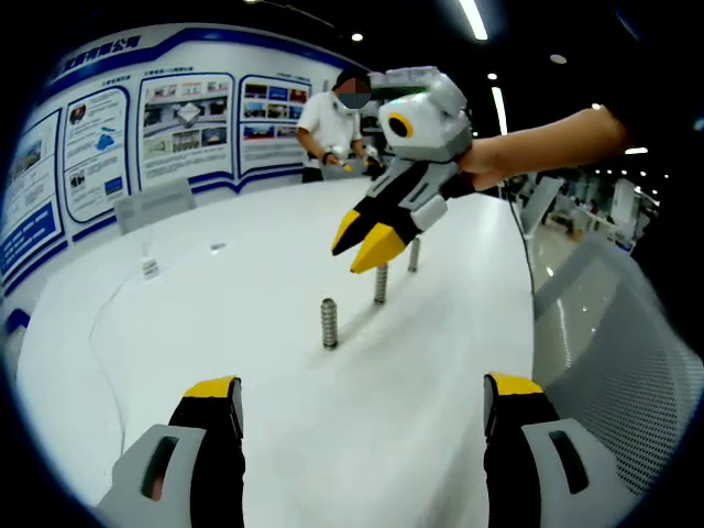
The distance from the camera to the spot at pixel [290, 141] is 2.305 metres.
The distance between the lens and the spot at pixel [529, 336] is 0.246 metres.
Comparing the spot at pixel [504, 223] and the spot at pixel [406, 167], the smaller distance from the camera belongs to the spot at pixel [406, 167].
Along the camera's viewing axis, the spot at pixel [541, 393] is 0.067 metres out.
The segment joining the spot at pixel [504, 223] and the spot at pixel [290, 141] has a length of 2.416 metres.
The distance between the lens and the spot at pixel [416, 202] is 0.186 metres.
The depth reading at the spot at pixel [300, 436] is 0.147 metres.
